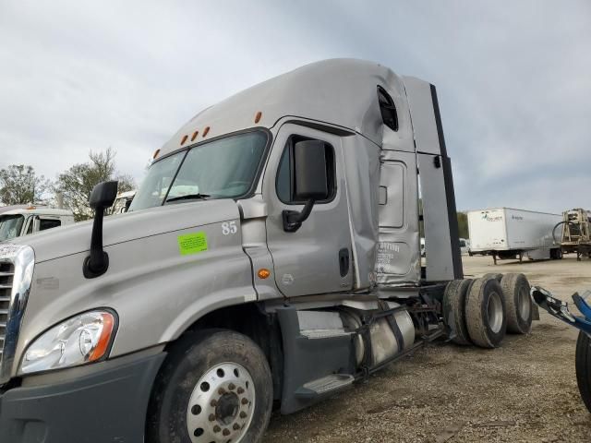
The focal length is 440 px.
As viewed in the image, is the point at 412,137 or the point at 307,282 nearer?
the point at 307,282

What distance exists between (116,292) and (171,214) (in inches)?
28.0

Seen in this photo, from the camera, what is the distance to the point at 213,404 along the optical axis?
2.77 m

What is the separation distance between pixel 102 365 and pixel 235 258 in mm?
1120

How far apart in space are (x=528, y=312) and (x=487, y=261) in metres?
27.8

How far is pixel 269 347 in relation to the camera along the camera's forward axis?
11.3 ft

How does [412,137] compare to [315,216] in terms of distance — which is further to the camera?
[412,137]

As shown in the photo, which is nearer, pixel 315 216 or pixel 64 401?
pixel 64 401

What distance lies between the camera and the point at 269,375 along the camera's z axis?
10.3 ft

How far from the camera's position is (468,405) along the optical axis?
404 centimetres

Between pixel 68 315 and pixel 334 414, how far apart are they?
2.53m

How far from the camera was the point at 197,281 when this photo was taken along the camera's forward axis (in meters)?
2.87

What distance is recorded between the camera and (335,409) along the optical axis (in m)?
4.10

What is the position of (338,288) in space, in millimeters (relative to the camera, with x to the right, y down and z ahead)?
(390, 608, 4012)

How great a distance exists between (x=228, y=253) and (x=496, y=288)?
190 inches

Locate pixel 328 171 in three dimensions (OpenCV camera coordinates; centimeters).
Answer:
(31, -48, 422)

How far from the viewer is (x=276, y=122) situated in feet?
12.5

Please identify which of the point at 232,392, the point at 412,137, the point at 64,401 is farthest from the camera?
the point at 412,137

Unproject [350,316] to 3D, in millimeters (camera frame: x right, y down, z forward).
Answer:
(534, 920, 4297)

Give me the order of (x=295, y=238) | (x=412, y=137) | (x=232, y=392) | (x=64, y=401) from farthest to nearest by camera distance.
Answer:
1. (x=412, y=137)
2. (x=295, y=238)
3. (x=232, y=392)
4. (x=64, y=401)

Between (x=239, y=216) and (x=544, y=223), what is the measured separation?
32.7 metres

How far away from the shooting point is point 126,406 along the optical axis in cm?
243

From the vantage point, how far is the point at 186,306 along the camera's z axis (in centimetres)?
277
